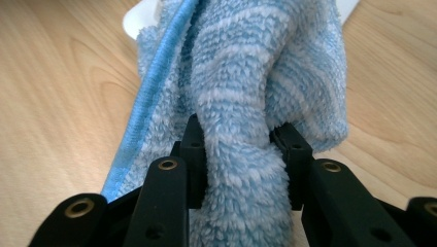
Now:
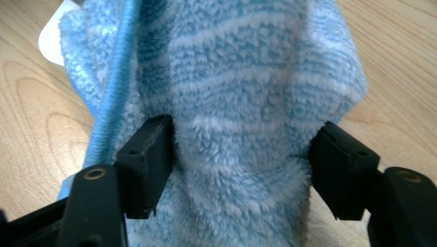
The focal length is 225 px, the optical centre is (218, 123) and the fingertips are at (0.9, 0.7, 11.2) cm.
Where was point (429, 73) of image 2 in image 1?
out of view
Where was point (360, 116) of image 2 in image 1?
[390, 136]
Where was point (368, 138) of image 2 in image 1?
[397, 155]
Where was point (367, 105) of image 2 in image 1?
[395, 127]
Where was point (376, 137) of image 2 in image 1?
[405, 155]
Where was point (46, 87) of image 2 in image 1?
[125, 91]
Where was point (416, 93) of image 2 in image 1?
out of view
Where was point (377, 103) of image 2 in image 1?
[404, 126]
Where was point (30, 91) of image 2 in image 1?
[112, 93]
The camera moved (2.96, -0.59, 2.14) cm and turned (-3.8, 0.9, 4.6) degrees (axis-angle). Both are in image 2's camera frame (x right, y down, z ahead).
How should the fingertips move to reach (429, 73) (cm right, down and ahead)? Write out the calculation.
Same point in image 1: out of view, so can't triangulate
Estimated depth ≈ 13.4 cm
Right of the camera = (x - centre x) × depth / focal length = (429 - 218) × 13.4 / 225 = 12.6 cm
Down from the camera = (y - centre y) × depth / focal length = (73 - 123) × 13.4 / 225 = -3.0 cm
Offset = (right, down, depth) - fingertips = (12.6, -3.0, 13.4) - (0.9, 0.7, 11.2) = (11.7, -3.7, 2.2) cm
Between the fingers? no
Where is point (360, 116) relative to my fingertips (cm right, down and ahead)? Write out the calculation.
Same point in image 1: (390, 136)
Lens distortion: small
With the camera's turn undone = (390, 136) rotated by (3.8, -0.9, -4.6) degrees = (384, 107)
Disparity in x = 384 - 360 = 24 px
Pixels from centre = 384 - 218 = 166 px
Depth = (focal length × move right - pixels from centre × move ahead) / disparity = (225 × 2.96 - 166 × 2.14) / 24 = (666 - 355.24) / 24 = 310.76 / 24 = 12.9 cm
Right of the camera = (x - centre x) × depth / focal length = (360 - 218) × 12.9 / 225 = 8.1 cm
Down from the camera = (y - centre y) × depth / focal length = (116 - 123) × 12.9 / 225 = -0.4 cm
Offset = (right, down, depth) - fingertips = (8.1, -0.4, 12.9) - (0.9, 0.7, 11.2) = (7.2, -1.1, 1.7) cm
Between the fingers? no
